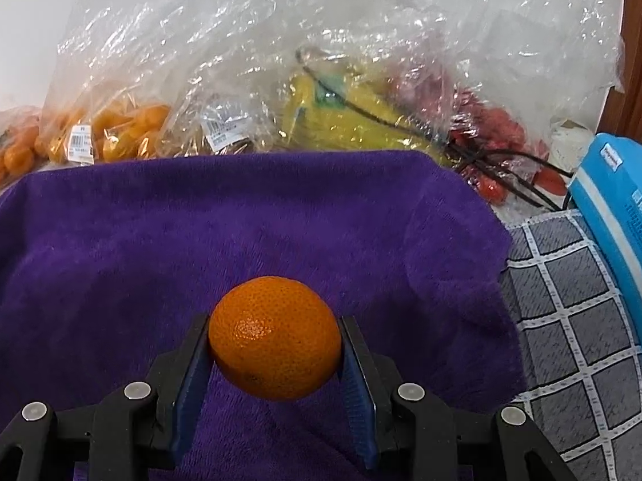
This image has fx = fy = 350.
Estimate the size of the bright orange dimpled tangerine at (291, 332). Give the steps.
True size ≈ 3.8 cm
Edges: (216, 362), (333, 316)
Apparent size = √((333 - 216)² + (362 - 316)²) = 126 px
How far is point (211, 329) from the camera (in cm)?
10.6
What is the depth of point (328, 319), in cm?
10.4
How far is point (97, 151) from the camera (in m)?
0.286
